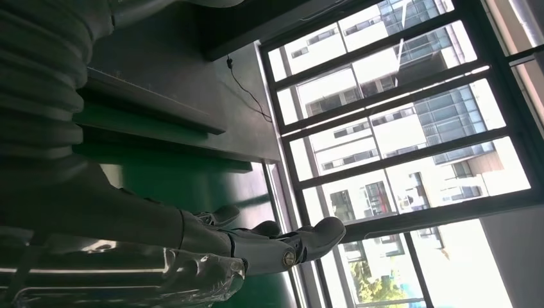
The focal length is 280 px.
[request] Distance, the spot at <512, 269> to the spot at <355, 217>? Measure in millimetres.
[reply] 1267
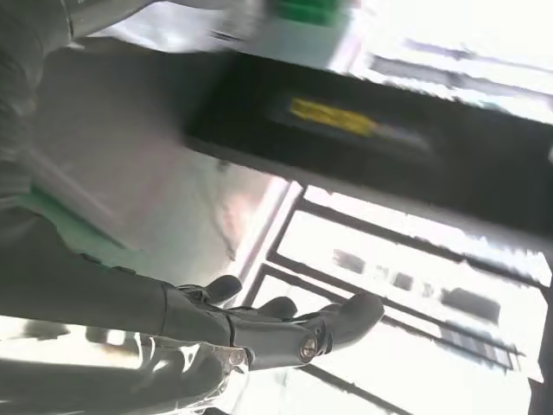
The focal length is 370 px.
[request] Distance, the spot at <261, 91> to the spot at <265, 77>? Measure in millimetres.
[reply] 24
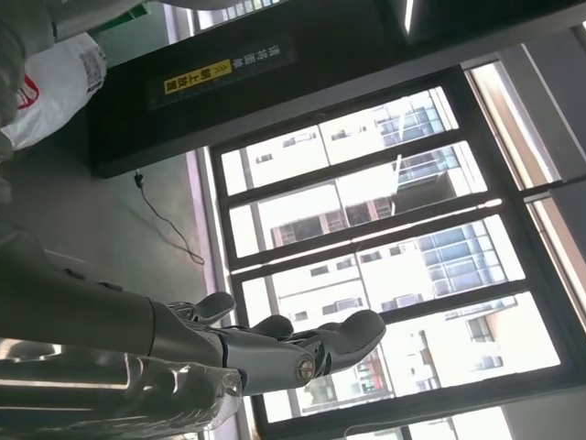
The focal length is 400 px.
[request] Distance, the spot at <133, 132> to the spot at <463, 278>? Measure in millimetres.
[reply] 2593
